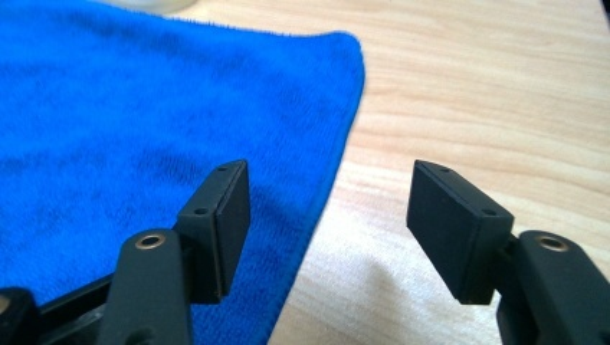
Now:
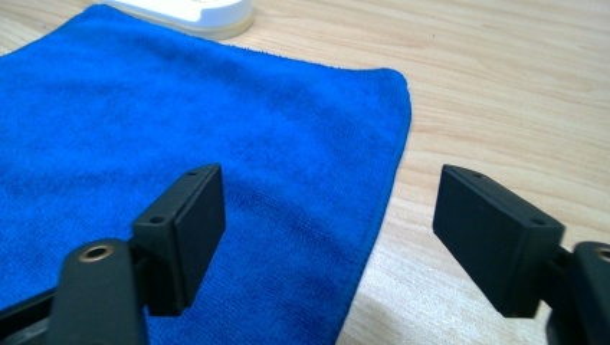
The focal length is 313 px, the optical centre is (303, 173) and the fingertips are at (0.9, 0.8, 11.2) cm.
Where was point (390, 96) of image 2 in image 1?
[342, 59]
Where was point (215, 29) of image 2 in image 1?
[157, 2]
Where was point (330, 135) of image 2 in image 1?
[277, 102]
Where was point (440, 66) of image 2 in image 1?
[397, 28]
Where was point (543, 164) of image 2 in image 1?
[500, 119]
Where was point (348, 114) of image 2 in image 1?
[297, 79]
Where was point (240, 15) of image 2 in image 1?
out of view
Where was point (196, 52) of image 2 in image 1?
[134, 26]
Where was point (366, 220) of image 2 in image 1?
[314, 186]
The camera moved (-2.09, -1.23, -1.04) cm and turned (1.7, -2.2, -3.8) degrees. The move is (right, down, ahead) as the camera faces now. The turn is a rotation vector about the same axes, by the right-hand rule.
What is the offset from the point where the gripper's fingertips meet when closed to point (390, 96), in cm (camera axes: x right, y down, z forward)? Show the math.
Same point in image 1: (342, 59)
Lens distortion: small
Corrected for the turn = (342, 59) rotated by (-1.7, 2.2, 3.8) degrees = (361, 72)
Parallax in x = 361 - 390 = -29 px
Pixels from centre = 361 - 303 = 58 px
Depth = (focal length * move right - pixels from centre * move ahead) / parallax = (313 * (-2.09) - 58 * (-1.04)) / (-29) = (-654.17 - (-60.32)) / (-29) = -593.85 / (-29) = 20.5 cm
Right of the camera = (x - centre x) * depth / focal length = (390 - 303) * 20.5 / 313 = 5.7 cm
Down from the camera = (y - centre y) * depth / focal length = (96 - 173) * 20.5 / 313 = -5.0 cm
From the fingertips = (right, down, depth) - fingertips = (5.7, -5.0, 20.5) - (0.9, 0.8, 11.2) = (4.8, -5.8, 9.3) cm
Between the fingers? no
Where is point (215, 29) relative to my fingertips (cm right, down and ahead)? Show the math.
Same point in image 1: (157, 2)
Lens distortion: small
Corrected for the turn = (157, 2) rotated by (-1.7, 2.2, 3.8) degrees = (184, 8)
Parallax in x = 184 - 215 = -31 px
Pixels from centre = 184 - 303 = -119 px
Depth = (focal length * move right - pixels from centre * move ahead) / parallax = (313 * (-2.09) - (-119) * (-1.04)) / (-31) = (-654.17 - 123.76) / (-31) = -777.93 / (-31) = 25.1 cm
Right of the camera ≈ -7.2 cm
Down from the camera ≈ -11.6 cm
From the fingertips = (right, down, depth) - fingertips = (-7.2, -11.6, 25.1) - (0.9, 0.8, 11.2) = (-8.1, -12.4, 13.9) cm
Between the fingers? no
